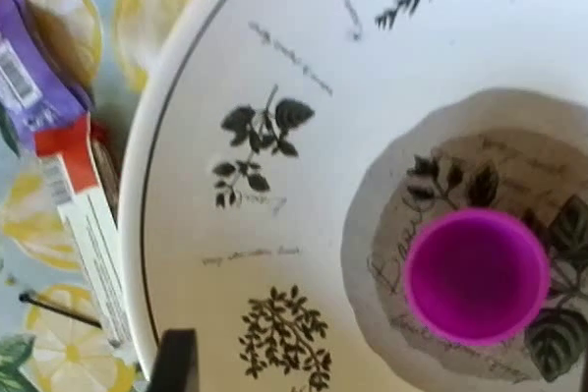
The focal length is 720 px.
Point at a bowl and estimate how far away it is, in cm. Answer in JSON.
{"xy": [314, 230], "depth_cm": 35.3}
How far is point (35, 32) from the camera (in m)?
0.381
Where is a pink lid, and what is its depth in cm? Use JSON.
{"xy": [476, 277], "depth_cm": 32.4}
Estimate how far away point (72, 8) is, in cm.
38.0
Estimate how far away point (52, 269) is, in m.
0.422
